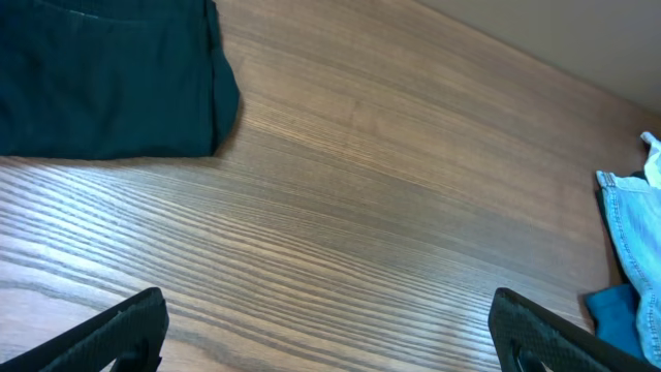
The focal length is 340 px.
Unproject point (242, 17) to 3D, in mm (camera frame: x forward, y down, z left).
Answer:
(471, -240, 127)

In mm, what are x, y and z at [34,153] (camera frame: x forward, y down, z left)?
(317, -32, 284)

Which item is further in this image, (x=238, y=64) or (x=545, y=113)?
(x=545, y=113)

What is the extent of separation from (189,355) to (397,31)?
0.549 meters

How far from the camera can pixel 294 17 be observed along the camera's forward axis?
1.654 feet

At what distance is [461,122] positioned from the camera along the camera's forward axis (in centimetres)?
53.3

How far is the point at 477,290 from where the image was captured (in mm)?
424

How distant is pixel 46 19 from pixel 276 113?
0.850ft

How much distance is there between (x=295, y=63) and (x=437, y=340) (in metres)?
0.399

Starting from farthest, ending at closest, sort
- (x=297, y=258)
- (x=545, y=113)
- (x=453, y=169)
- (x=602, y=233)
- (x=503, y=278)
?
(x=545, y=113) > (x=602, y=233) > (x=453, y=169) > (x=503, y=278) > (x=297, y=258)

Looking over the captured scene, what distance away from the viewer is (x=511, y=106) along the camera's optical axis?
0.590 m

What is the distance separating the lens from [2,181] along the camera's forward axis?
30.6 cm

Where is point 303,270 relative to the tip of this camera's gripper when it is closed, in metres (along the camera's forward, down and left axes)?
(0.269, 0.057, 0.030)

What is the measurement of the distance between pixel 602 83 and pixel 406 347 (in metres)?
0.718

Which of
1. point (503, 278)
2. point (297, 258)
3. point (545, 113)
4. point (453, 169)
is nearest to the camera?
point (297, 258)

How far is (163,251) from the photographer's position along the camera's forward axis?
0.327m

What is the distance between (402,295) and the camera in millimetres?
390

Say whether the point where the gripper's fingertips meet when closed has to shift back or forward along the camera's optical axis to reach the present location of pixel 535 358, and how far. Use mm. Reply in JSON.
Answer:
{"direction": "back", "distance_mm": 17}

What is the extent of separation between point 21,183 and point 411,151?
439 millimetres

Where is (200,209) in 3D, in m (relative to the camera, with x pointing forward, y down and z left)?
(0.354, 0.024, 0.138)

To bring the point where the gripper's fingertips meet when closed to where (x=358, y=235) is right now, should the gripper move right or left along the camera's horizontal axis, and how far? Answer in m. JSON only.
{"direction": "right", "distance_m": 0.033}

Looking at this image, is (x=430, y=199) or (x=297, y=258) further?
(x=430, y=199)

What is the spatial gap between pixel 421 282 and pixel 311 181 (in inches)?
7.12

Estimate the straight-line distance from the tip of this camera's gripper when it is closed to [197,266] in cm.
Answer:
27.5

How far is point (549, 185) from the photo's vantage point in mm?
545

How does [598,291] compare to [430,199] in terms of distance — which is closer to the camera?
[430,199]

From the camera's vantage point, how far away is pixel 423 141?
0.492 metres
